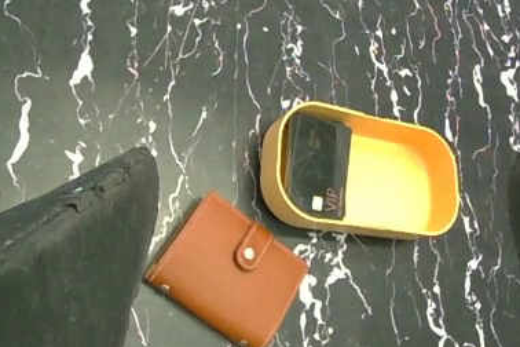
0.049 meters wide hole, the card holder at (227, 270) pass or not
Write 1 for yes and 0 for no. Answer: 0
